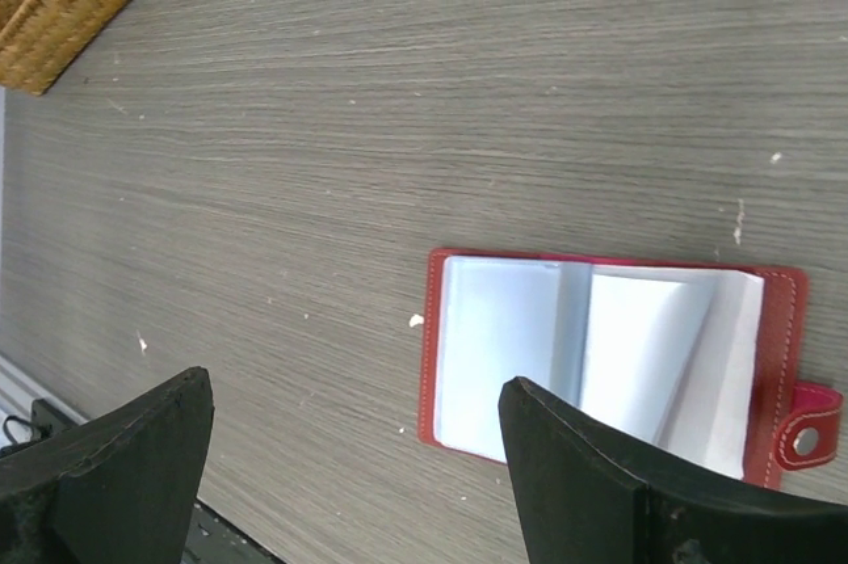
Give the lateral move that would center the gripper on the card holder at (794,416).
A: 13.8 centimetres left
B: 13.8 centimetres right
B
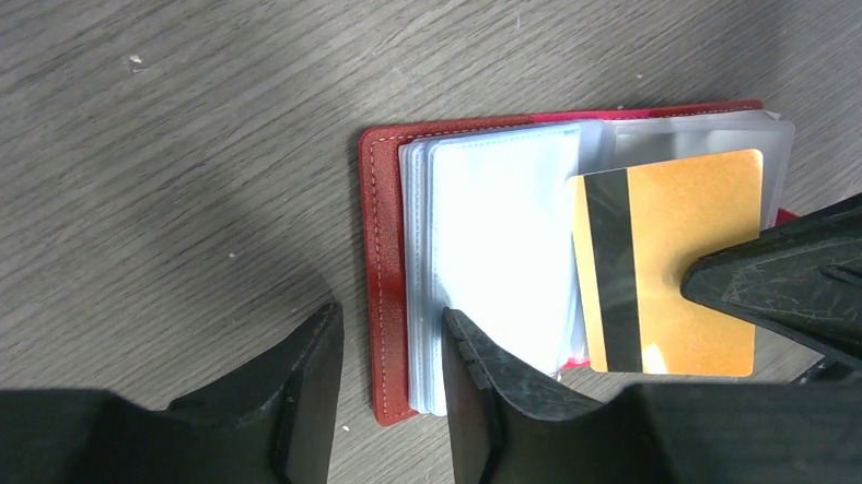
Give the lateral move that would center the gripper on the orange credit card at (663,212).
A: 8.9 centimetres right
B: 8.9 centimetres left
A
